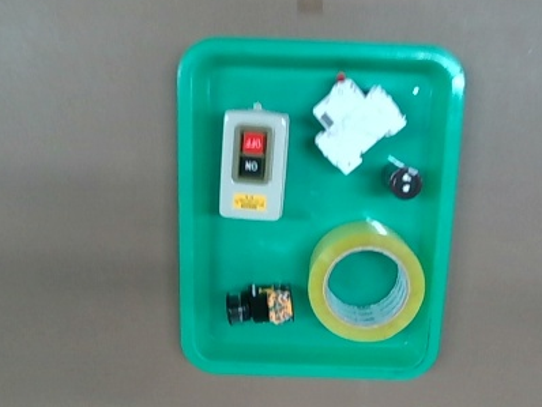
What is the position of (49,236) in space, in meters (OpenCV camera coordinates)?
(-0.228, 0.034, 0.551)

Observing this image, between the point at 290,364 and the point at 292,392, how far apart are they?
0.05 metres

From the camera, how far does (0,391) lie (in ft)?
1.93

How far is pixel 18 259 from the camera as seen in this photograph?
0.56m

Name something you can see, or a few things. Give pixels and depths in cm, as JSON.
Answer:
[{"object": "tape", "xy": [365, 281], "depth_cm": 54.5}]

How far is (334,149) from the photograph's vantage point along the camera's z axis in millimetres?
491

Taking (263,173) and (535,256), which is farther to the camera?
(535,256)

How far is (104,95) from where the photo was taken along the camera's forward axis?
0.52 metres

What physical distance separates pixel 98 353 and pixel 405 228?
1.164ft

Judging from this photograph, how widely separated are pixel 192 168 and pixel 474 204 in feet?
0.93

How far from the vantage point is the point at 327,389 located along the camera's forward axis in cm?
57.0

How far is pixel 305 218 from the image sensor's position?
0.54 metres

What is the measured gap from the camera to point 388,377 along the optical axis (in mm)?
538

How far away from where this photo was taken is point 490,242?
1.740 ft

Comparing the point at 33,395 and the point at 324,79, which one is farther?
the point at 33,395

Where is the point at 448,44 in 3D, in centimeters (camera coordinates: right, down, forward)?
(16.8, -15.0, 49.6)

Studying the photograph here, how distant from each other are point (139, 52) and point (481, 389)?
501mm

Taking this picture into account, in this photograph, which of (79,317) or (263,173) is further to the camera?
(79,317)
